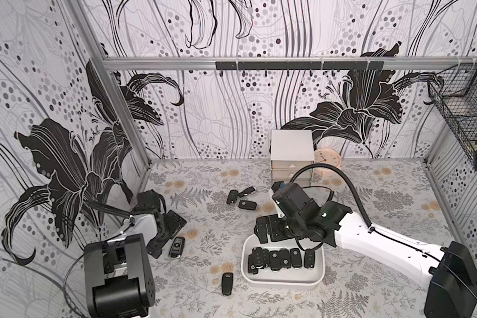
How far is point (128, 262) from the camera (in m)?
0.499
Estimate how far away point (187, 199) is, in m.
1.114
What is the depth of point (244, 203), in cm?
108.0
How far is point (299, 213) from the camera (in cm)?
62.4
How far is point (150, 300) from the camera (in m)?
0.505
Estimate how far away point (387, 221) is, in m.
1.048
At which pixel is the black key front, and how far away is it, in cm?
(275, 257), 94.2 cm
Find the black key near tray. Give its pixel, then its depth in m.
(255, 258), 0.932 m
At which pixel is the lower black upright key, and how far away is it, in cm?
(227, 278), 90.4 cm
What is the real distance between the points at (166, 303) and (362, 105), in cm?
92.7
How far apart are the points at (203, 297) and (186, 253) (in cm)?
15.8
